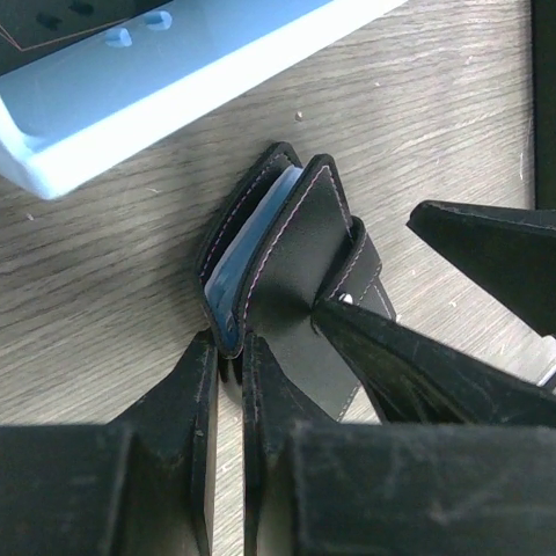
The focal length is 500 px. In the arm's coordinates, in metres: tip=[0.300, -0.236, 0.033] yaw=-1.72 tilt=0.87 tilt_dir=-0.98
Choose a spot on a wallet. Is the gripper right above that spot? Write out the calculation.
Wallet: at (287, 255)
Where the gripper would land: (185, 320)
Offset right in the image ~ 0.017 m
Offset up in the image ~ 0.025 m
Image right, in the arm's axes = (cos(yaw), sin(yaw)) = (cos(-1.72), sin(-1.72)) = (-0.149, -0.989)
Image up, in the arm's axes = (-sin(yaw), cos(yaw)) = (0.989, -0.149)
Move = offset right * image right + offset up * image up = 0.017 * (-0.149, -0.989) + 0.025 * (0.989, -0.149) = (0.022, -0.021) m
Target = tip + move = (0.300, -0.236) + (0.022, -0.021) = (0.322, -0.257) m
Length of the move = sqrt(0.022**2 + (-0.021)**2) = 0.030 m
Lined up (within 0.02 m)? 0.030 >= 0.02, so no
